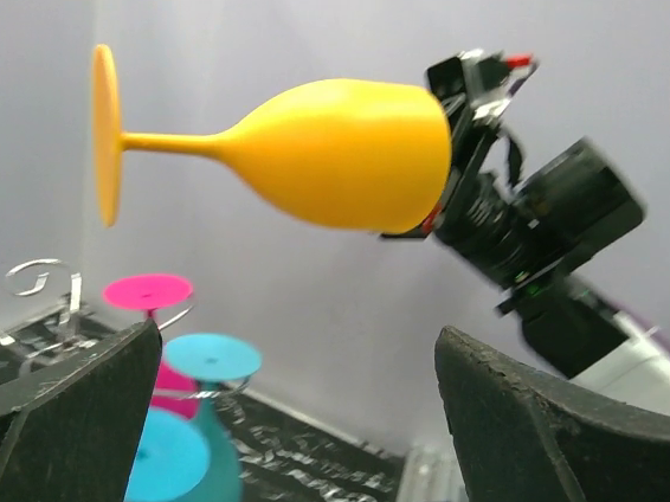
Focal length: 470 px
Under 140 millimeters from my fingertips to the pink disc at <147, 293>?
no
